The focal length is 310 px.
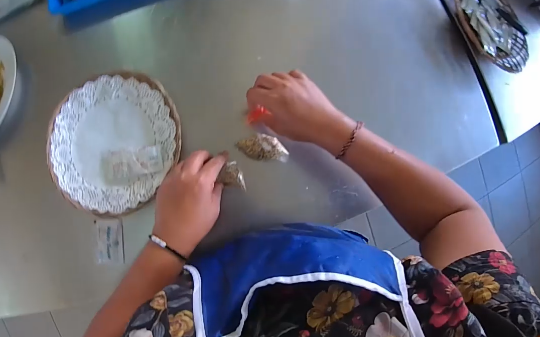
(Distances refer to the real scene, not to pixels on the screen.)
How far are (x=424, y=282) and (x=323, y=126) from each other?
22.0cm

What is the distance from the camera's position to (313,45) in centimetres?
65.9

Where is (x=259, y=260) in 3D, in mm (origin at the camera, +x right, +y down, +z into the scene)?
(-9, 80, 263)

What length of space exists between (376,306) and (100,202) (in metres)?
0.382

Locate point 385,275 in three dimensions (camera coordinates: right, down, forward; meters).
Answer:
(0.089, 0.085, 0.220)

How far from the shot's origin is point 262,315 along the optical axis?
22.8cm

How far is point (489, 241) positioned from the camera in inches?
9.69

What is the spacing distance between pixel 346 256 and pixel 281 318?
0.231 feet

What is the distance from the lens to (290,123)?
38.4 cm

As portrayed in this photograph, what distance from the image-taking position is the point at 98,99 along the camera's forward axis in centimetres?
41.6

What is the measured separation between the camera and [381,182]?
0.361m

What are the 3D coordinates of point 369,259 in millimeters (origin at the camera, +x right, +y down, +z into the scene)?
(82, 75, 239)

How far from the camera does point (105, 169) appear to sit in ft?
1.353

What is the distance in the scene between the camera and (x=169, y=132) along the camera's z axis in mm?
422

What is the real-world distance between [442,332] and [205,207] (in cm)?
27.9

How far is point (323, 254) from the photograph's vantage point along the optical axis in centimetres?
23.1

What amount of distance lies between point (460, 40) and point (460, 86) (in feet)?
0.400

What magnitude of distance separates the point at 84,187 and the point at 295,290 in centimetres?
34.4
